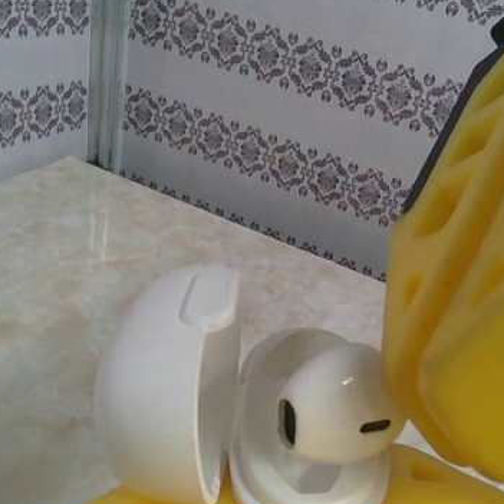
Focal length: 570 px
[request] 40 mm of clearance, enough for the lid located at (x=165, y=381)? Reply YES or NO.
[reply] YES.
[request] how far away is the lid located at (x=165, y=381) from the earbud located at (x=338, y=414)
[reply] 20 mm.
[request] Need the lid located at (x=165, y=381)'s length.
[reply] 32 mm.
